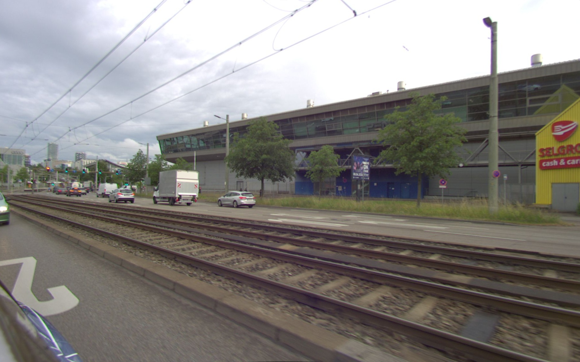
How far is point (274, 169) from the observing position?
35.1 metres

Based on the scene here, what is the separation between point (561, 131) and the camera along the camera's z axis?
23879 millimetres

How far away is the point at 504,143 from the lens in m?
39.6

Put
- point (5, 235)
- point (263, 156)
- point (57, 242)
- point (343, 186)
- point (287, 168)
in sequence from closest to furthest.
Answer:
point (57, 242) < point (5, 235) < point (287, 168) < point (263, 156) < point (343, 186)

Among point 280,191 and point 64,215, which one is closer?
point 64,215

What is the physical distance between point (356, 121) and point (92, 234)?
43586 millimetres

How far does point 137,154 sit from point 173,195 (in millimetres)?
49152

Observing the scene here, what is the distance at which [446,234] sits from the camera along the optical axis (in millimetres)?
10379

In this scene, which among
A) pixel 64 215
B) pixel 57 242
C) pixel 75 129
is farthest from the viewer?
pixel 75 129

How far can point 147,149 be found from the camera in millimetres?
66846

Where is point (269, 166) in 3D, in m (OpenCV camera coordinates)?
(-1.86, -1.49, 34.47)

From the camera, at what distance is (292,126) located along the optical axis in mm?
55822

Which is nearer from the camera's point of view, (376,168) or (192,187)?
(192,187)

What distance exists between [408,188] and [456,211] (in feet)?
86.6

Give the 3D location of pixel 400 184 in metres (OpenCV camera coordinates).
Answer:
(16.98, 0.69, 44.52)

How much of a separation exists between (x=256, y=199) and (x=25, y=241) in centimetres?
1787

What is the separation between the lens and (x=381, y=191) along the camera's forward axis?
46252 millimetres

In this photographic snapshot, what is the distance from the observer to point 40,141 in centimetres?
2730

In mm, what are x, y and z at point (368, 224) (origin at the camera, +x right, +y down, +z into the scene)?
(3728, 1983, 13630)

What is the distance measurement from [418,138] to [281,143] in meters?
16.0

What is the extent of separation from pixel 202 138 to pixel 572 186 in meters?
66.2

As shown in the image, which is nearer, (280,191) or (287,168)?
(287,168)

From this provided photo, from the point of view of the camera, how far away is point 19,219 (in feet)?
46.7
